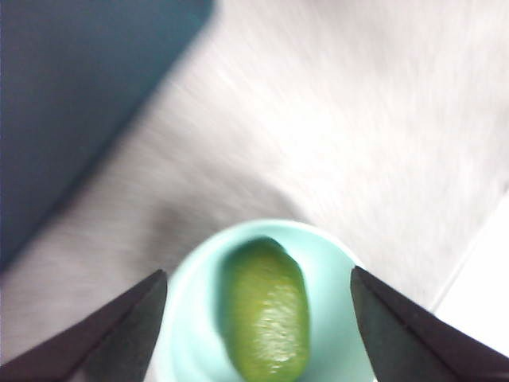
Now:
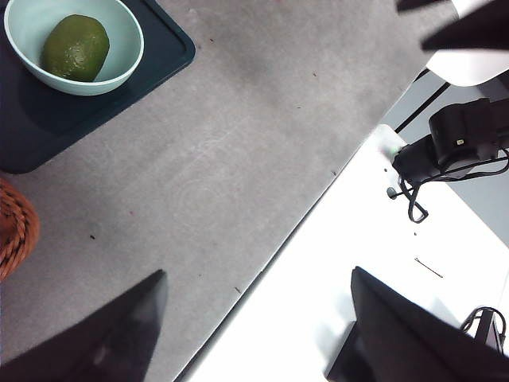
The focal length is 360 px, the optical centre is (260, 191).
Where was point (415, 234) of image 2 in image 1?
out of view
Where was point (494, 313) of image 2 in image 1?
out of view
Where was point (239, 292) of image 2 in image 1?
out of view
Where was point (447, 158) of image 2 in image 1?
out of view
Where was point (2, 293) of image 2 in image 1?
out of view
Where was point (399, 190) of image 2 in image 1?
out of view
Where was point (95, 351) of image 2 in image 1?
on the gripper
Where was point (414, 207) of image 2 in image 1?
out of view
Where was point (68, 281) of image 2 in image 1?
out of view
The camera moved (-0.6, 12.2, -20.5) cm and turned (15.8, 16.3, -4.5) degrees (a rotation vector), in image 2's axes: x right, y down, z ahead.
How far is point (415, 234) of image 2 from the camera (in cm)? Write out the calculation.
In image 1: out of view, so can't triangulate
Depth ≈ 54.7 cm
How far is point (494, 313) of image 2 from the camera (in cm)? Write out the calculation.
In image 1: out of view, so can't triangulate
Depth ≈ 55.6 cm
